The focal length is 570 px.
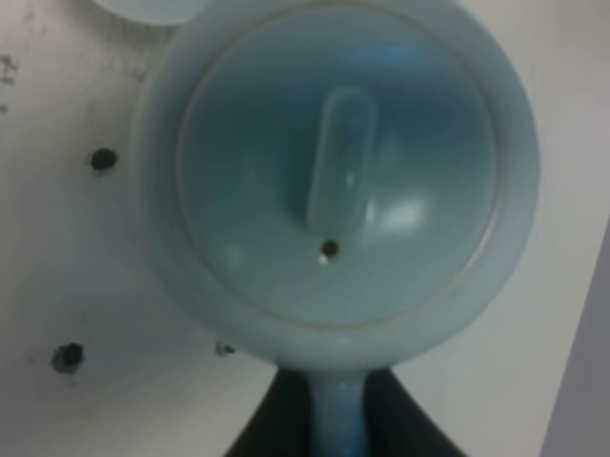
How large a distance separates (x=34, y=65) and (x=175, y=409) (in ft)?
0.467

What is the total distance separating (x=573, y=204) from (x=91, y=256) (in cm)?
31.7

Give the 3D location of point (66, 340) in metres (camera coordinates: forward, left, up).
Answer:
(0.203, 0.083, -0.038)

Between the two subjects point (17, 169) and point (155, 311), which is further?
point (155, 311)

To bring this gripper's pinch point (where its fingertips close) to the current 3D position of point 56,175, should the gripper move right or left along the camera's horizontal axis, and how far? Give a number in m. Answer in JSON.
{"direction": "left", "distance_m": 0.083}

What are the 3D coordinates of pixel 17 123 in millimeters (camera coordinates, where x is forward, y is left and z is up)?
(173, 85, 33)

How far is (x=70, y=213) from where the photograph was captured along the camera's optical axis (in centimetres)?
18.9

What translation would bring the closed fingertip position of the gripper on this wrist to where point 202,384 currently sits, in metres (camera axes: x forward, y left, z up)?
(0.123, 0.047, -0.033)

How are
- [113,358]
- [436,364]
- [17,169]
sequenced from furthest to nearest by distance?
[436,364], [113,358], [17,169]

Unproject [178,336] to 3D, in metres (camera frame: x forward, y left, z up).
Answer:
(0.230, 0.050, -0.042)

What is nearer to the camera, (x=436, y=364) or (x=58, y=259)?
(x=58, y=259)

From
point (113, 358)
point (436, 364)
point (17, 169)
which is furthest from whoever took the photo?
point (436, 364)

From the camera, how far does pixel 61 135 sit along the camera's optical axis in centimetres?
18.0

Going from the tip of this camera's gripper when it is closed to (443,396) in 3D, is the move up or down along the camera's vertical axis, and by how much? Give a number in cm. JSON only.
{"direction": "down", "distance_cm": 6.9}

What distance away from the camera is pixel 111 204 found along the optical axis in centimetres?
19.6

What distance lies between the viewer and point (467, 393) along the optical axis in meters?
0.365

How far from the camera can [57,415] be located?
9.2 centimetres

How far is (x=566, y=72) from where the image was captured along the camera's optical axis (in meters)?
0.346

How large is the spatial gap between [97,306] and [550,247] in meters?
0.295

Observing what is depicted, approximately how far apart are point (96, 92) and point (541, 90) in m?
0.256

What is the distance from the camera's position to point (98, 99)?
18.4 cm

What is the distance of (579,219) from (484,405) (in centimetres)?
14.2

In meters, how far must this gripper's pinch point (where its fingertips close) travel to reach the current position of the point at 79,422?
0.048

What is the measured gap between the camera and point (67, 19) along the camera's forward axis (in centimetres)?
17.2

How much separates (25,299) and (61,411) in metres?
0.112

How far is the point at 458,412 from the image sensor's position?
1.194 ft

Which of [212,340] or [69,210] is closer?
[69,210]
